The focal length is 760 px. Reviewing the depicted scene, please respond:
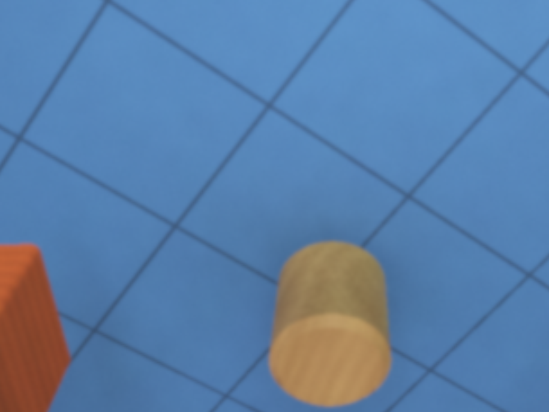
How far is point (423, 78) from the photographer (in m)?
0.12

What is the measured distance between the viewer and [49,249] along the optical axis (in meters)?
0.14

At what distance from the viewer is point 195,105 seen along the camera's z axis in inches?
4.92

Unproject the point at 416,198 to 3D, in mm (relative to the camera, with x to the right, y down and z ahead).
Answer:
(25, -1, 131)

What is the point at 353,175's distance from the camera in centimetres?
13.0

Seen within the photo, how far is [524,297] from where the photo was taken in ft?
0.46

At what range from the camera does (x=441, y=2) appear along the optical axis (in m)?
0.11

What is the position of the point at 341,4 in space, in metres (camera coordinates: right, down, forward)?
(0.010, -0.031, 0.114)

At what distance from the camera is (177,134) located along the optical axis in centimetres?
12.8

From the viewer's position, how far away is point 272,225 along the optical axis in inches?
5.37

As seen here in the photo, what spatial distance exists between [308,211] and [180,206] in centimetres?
2.2
